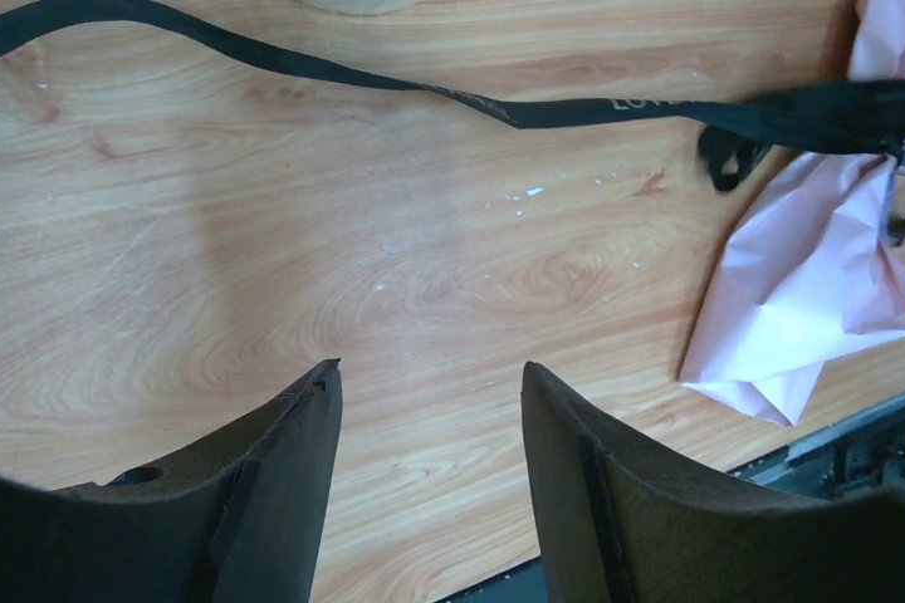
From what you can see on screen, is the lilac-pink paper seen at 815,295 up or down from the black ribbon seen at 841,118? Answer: down
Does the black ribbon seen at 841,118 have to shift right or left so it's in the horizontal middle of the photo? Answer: left
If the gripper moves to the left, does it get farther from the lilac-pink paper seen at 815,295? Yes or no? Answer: yes
